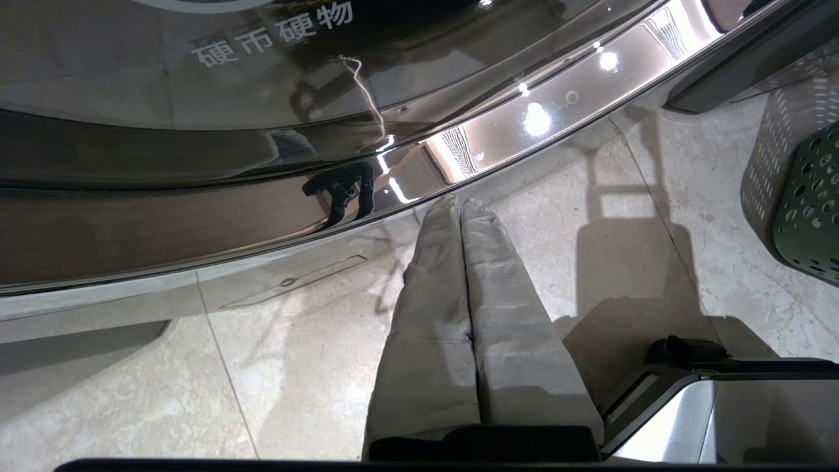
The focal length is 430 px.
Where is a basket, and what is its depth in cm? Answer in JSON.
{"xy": [809, 204], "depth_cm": 56.9}
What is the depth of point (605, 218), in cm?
64.1
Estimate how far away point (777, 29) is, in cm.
44.7
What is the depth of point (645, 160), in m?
0.651
